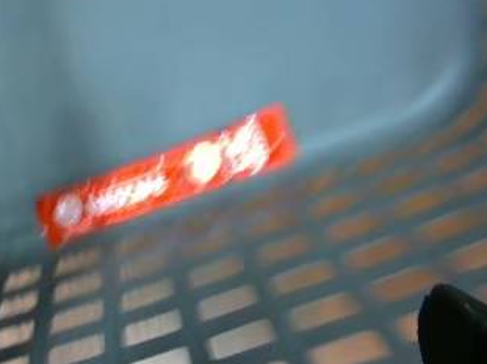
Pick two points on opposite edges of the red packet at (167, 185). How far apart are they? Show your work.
Actual size ≈ 3.2 cm
Opposite edges: (157, 155), (174, 202)
Size in the image = √((174 - 157)² + (202 - 155)²) = 50 px
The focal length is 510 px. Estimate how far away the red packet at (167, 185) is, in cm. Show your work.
Depth = focal length × actual size / size in the image = 510 × 3.2 / 50 = 32.6 cm
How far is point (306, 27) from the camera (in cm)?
28.3
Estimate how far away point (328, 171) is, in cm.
30.9
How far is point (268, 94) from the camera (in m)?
0.30
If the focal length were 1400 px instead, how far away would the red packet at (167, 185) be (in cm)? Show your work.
Depth = focal length × actual size / size in the image = 1400 × 3.2 / 50 = 89.6 cm
